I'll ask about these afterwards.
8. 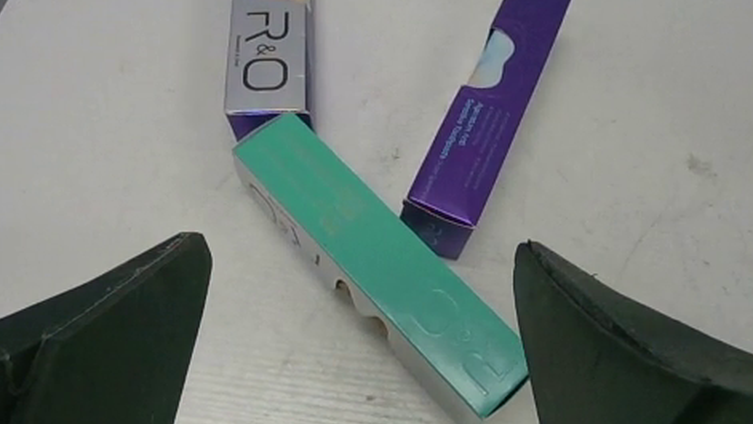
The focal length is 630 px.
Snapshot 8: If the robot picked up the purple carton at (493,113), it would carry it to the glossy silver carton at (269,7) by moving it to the left in the frame.
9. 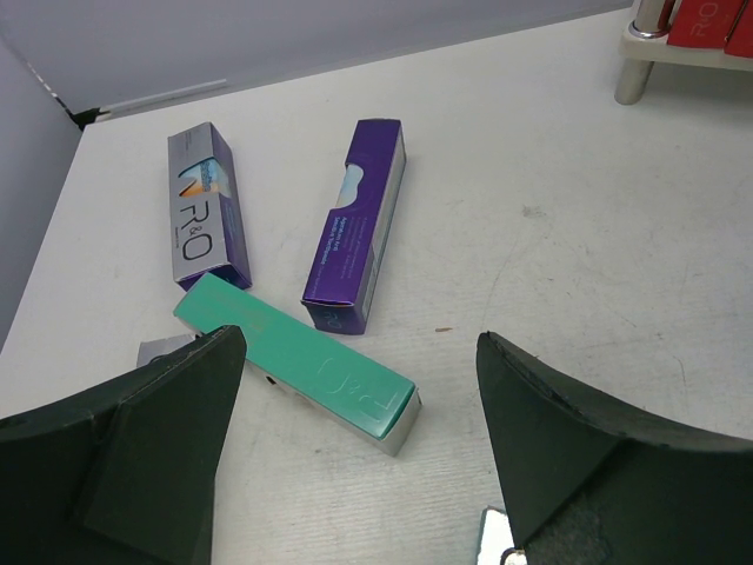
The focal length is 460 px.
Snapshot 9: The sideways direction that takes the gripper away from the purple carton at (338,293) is right.
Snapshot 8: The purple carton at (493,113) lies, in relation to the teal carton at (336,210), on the right side of it in the image.
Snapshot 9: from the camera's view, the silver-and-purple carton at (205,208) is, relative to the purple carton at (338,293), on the left.
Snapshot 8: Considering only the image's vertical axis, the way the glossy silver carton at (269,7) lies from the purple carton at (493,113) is up.
